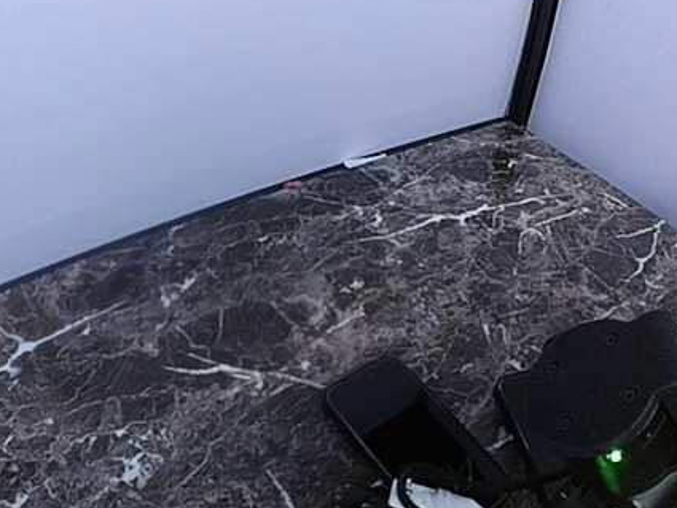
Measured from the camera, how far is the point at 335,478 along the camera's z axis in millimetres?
361

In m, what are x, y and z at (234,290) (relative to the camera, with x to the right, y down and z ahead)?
(-0.095, 0.033, 0.493)

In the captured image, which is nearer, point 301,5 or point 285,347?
point 285,347

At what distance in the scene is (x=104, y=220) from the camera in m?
0.535

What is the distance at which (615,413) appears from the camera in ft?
0.579

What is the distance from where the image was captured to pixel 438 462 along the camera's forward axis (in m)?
0.366

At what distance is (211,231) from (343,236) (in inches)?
5.41

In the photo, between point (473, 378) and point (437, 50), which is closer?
point (473, 378)

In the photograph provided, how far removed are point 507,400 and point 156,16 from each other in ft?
1.476

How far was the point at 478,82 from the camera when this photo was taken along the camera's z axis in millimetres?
797

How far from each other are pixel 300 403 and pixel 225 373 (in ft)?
0.215

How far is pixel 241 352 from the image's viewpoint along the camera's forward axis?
1.445ft

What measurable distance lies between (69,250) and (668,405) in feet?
1.770

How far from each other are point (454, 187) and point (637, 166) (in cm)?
33.5

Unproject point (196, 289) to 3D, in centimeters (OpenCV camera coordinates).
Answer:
(-13.0, 3.2, 49.1)

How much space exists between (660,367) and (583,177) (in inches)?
24.35

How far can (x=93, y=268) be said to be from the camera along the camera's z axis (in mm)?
498

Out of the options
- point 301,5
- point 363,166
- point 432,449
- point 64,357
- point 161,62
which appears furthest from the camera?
point 363,166

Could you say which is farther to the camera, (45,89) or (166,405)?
(45,89)

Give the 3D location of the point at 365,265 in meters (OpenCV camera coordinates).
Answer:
(0.026, 0.011, 0.536)

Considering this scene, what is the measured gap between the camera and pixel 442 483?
0.260m

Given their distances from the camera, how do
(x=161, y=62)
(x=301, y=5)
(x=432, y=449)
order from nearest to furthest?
(x=432, y=449)
(x=161, y=62)
(x=301, y=5)

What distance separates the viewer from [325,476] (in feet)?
1.187
